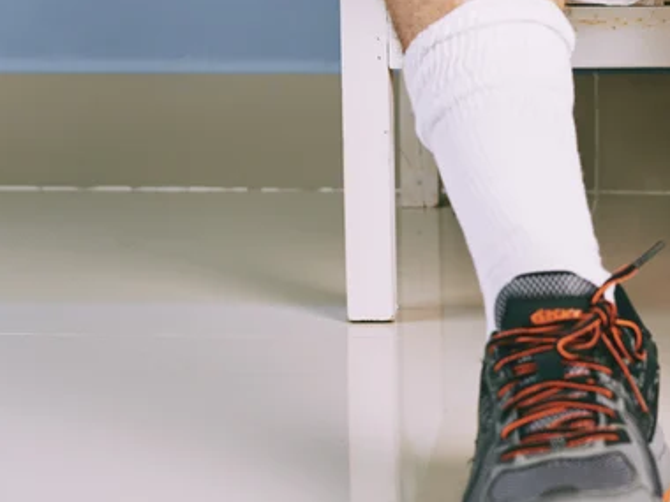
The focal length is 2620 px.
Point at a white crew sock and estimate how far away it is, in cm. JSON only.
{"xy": [505, 138], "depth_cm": 143.6}
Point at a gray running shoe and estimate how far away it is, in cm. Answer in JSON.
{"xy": [566, 446], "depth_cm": 138.3}
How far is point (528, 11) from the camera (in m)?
1.46
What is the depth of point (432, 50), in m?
1.47
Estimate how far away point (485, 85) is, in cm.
144.3
